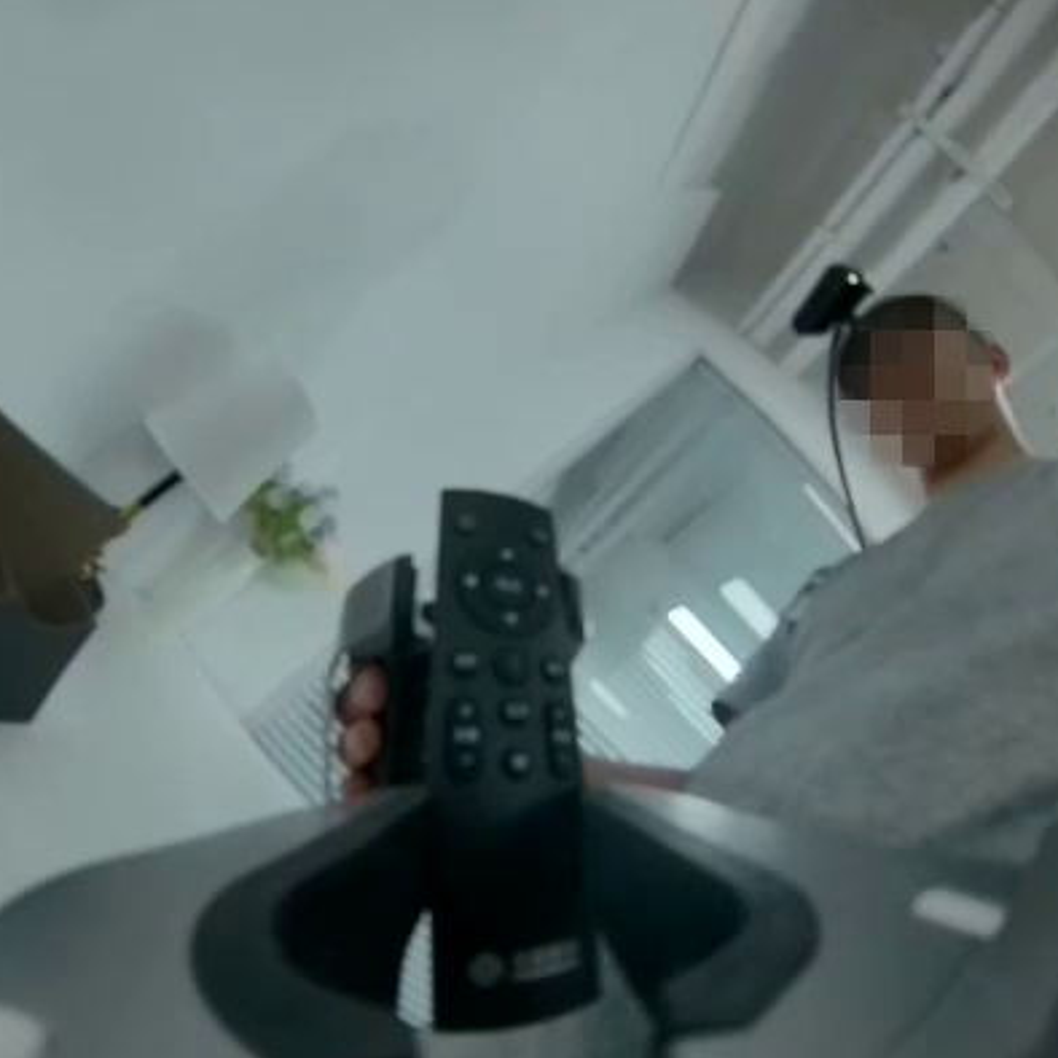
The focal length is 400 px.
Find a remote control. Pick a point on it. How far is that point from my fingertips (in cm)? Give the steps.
Where the fingertips would meet: at (530, 777), depth ≈ 11.0 cm
Remote control: at (506, 686), depth ≈ 10.7 cm
Ahead = object depth - fingertip depth = 10.7 - 11.0 = -0.3 cm
Right of the fingertips ≈ -0.7 cm
Down from the fingertips ≈ -2.8 cm
Straight-line distance = √(ahead² + right² + down²) = √((-0.3)² + (-0.7)² + (-2.8)²) = 2.9 cm
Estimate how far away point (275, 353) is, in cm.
46.6
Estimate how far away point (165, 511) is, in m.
0.507
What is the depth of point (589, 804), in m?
0.092
